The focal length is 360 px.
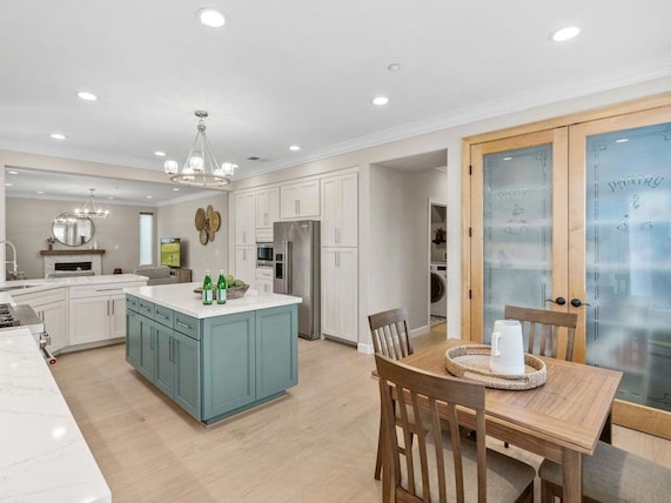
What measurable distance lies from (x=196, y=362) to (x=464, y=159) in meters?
3.00

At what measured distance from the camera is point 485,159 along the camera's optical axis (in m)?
3.50

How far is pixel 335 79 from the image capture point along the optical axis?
9.46 ft

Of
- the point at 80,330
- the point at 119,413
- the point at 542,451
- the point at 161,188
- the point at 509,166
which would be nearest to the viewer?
the point at 542,451

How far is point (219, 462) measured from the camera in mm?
2258

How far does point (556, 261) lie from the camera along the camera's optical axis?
310cm

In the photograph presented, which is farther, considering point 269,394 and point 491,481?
point 269,394

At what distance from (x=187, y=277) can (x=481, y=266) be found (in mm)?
7346

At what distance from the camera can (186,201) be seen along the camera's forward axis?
9.16 metres

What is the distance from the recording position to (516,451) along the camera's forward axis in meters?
2.47

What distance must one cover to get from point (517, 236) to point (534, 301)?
58 cm

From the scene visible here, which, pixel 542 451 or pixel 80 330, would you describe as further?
pixel 80 330

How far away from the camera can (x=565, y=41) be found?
2406 millimetres

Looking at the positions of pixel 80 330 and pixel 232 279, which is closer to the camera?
pixel 232 279

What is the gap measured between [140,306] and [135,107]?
1.87 meters

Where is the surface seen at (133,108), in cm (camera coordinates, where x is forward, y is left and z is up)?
(336, 192, 136)

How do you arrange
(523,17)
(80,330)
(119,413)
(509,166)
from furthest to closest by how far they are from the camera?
(80,330) → (509,166) → (119,413) → (523,17)

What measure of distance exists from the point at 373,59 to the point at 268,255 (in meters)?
3.73

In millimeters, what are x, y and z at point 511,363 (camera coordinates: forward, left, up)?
(1660, -784, -502)

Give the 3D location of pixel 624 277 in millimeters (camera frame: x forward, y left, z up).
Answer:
(2863, -2192, -201)

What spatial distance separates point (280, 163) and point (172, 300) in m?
3.25

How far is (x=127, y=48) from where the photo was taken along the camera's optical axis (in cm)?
235

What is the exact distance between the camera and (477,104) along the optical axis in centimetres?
341
